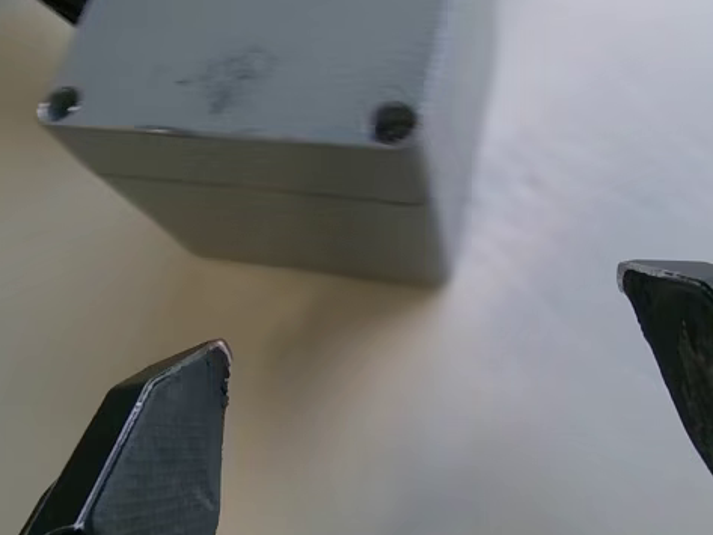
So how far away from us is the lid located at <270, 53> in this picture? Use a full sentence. The distance between the camera and the lid located at <270, 53> comes out to 11.1 centimetres.
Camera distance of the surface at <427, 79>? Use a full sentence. From the viewpoint of this photo, the surface at <427, 79> is 10.1 centimetres away.
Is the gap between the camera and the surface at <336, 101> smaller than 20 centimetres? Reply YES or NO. YES
